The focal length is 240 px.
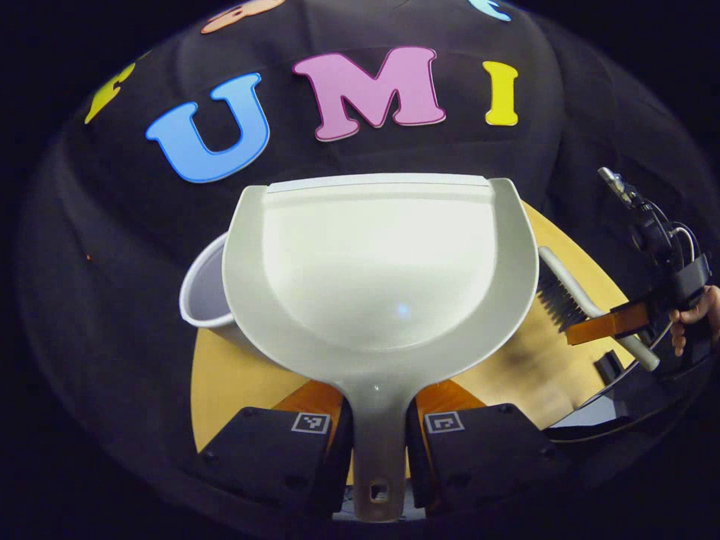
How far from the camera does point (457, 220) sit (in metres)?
0.151

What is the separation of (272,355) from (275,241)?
0.288ft

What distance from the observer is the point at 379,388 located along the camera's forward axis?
0.103 m

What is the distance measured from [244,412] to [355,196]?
152mm

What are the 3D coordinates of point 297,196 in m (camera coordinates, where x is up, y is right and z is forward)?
(0.058, -0.045, 0.158)

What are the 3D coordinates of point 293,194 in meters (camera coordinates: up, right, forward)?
(0.060, -0.047, 0.158)

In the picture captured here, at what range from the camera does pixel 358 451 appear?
78mm

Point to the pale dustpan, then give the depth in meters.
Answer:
(378, 270), 0.154 meters

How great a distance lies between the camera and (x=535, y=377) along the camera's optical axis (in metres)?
0.252

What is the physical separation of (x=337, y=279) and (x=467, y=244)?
9.1 centimetres

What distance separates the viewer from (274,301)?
151mm

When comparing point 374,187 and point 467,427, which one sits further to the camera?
point 374,187

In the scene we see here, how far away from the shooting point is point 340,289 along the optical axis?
0.154 metres

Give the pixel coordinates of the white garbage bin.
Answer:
[205,289]

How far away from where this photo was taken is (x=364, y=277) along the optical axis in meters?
0.154

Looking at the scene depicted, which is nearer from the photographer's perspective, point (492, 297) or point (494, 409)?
point (494, 409)

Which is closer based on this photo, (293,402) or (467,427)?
(467,427)

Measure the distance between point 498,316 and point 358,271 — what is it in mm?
93

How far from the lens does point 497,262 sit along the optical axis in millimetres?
142

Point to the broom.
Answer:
[569, 293]
